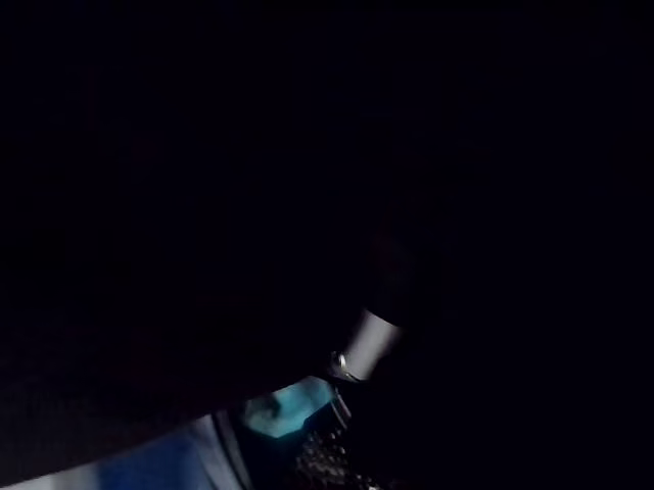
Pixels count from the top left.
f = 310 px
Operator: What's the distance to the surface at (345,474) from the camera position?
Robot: 9.7 cm.
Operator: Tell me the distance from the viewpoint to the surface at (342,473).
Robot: 9.8 cm.
